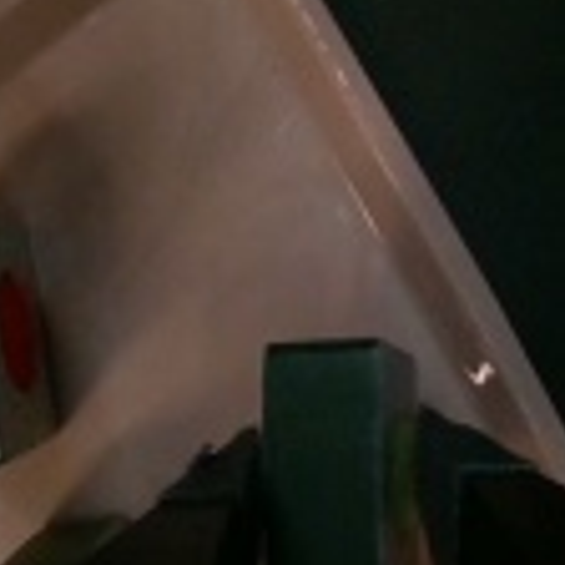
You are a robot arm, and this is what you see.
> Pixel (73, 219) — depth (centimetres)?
18.1 centimetres
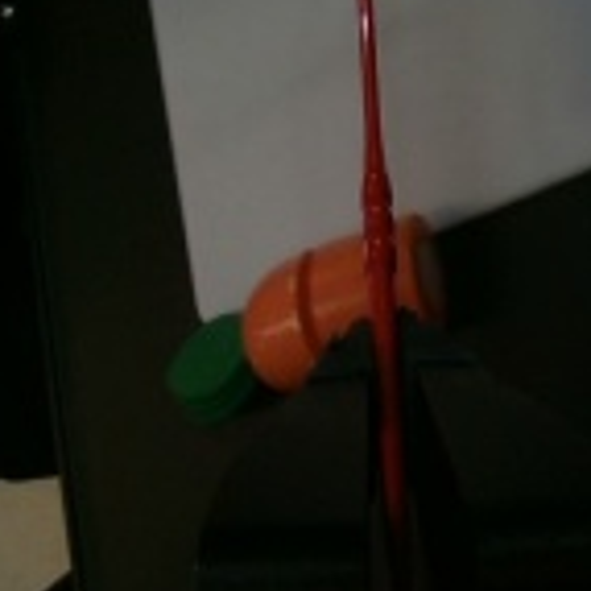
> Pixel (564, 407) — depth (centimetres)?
21.2 centimetres
